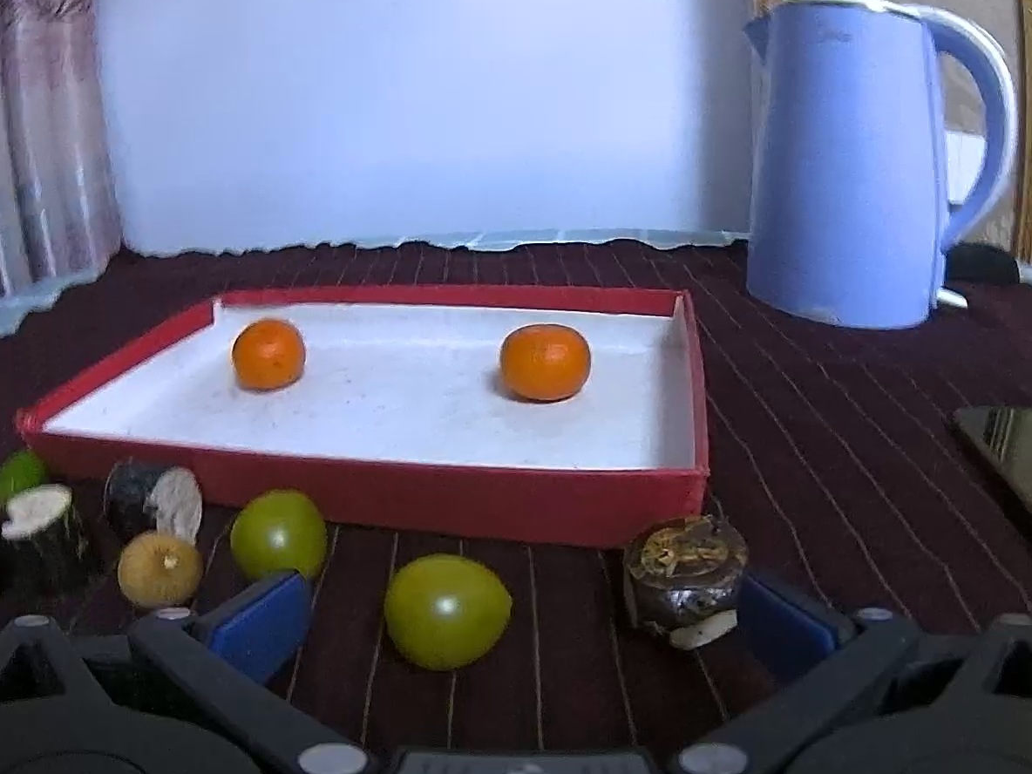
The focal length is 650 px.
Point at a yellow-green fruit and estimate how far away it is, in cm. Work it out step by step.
Pixel: (446, 611)
Edge pixels: (386, 593), (504, 633)
Size in the image = sqrt((504 - 386)**2 + (633 - 593)**2) = 125 px
True size ~ 3.4 cm
Depth = focal length * true size / size in the image = 650 * 3.4 / 125 = 17.7 cm
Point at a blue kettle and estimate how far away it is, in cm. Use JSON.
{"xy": [850, 160], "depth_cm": 37.2}
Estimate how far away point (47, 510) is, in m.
0.19
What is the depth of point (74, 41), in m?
0.93
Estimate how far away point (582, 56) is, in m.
0.81
